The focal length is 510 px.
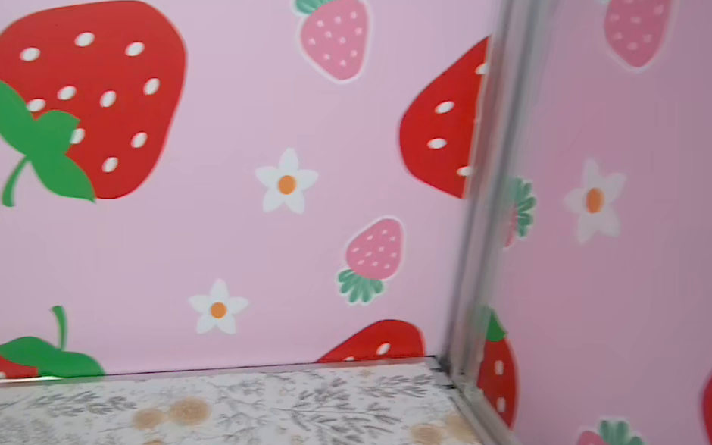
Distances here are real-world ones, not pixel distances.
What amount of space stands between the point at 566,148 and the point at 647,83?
8.1 centimetres

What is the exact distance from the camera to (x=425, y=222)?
0.579m

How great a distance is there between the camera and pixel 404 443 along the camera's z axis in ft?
1.521

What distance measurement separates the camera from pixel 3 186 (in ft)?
1.432

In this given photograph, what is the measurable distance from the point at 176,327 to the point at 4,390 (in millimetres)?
189

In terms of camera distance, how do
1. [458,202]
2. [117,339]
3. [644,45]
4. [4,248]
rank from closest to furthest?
[644,45], [4,248], [117,339], [458,202]

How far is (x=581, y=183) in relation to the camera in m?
0.470

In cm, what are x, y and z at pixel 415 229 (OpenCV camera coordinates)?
(5.7, 0.9, 57.8)

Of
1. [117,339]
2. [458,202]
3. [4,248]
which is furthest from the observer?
[458,202]

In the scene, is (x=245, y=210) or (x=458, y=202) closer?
(x=245, y=210)

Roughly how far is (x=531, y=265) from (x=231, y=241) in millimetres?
289

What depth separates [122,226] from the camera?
48.1cm

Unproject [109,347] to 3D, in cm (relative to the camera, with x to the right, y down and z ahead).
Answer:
(-27.1, 12.8, 50.9)

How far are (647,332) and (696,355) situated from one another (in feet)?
0.116

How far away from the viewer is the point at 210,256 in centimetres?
51.8

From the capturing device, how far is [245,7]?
18.42 inches

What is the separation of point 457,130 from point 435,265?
134mm

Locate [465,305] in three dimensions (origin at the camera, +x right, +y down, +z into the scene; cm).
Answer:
(11.2, 8.7, 59.3)

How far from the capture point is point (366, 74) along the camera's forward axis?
1.701 ft

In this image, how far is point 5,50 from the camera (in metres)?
0.412

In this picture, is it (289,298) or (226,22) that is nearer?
(226,22)

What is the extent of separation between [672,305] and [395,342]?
28.1 cm

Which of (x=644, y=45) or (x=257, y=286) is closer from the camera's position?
(x=644, y=45)
